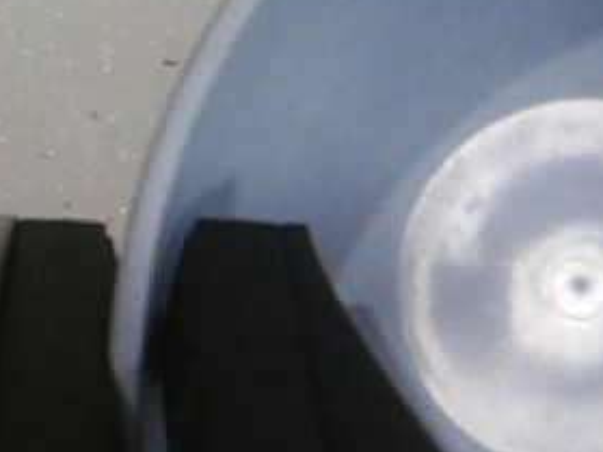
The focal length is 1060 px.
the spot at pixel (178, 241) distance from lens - 4.5 inches
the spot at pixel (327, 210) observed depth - 5.9 inches
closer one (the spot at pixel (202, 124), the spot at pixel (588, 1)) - the spot at pixel (202, 124)
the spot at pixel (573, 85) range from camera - 6.2 inches
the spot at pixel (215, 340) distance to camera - 3.8 inches
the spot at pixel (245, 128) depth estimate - 4.9 inches
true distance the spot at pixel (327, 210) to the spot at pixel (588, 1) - 1.8 inches
